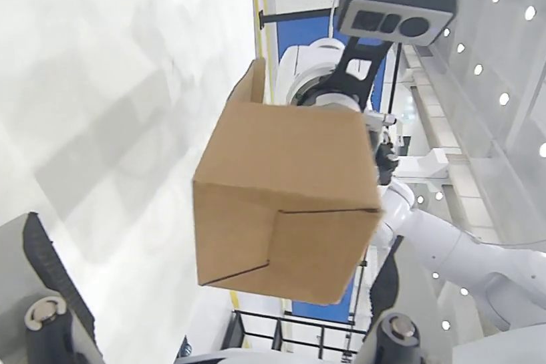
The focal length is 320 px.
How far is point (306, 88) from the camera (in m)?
0.30
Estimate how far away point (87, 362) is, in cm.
7.3
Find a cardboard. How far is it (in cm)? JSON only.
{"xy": [285, 196], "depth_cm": 13.3}
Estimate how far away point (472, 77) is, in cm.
534.6
